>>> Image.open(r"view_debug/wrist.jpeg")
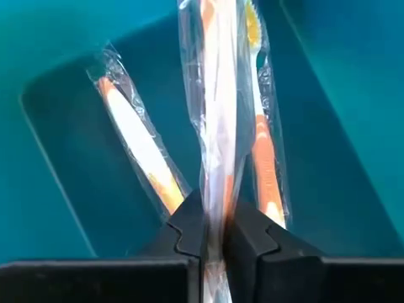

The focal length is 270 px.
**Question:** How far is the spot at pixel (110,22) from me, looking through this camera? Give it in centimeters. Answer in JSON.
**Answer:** {"value_cm": 14.6}

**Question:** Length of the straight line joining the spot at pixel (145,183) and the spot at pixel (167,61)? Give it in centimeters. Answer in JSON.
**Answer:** {"value_cm": 7.0}

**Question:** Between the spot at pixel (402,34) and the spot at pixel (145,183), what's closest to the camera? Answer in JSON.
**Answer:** {"value": "spot at pixel (402,34)"}

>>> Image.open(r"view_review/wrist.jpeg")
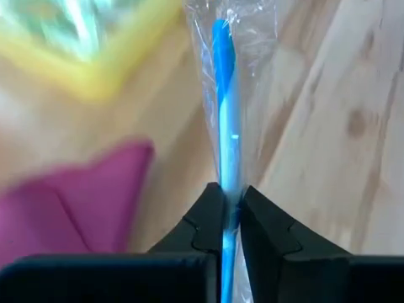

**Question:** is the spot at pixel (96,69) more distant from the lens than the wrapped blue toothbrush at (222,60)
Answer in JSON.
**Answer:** {"value": true}

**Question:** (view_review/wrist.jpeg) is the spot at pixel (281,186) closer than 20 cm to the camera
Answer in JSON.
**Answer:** {"value": false}

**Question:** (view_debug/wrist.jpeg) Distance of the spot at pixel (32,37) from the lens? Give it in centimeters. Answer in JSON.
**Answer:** {"value_cm": 13.0}

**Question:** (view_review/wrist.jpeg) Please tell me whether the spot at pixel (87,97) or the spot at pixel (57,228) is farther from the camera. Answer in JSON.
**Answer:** {"value": "spot at pixel (87,97)"}

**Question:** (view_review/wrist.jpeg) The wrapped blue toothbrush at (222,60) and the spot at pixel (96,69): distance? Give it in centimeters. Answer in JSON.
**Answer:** {"value_cm": 16.0}

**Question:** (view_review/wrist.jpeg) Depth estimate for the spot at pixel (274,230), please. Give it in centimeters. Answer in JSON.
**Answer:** {"value_cm": 6.8}

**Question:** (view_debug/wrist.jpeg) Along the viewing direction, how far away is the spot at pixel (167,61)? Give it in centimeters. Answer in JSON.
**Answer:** {"value_cm": 15.3}

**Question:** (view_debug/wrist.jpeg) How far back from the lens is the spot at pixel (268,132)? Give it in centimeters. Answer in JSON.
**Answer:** {"value_cm": 15.0}

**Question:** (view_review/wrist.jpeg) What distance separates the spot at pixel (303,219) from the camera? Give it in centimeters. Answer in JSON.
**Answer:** {"value_cm": 23.7}

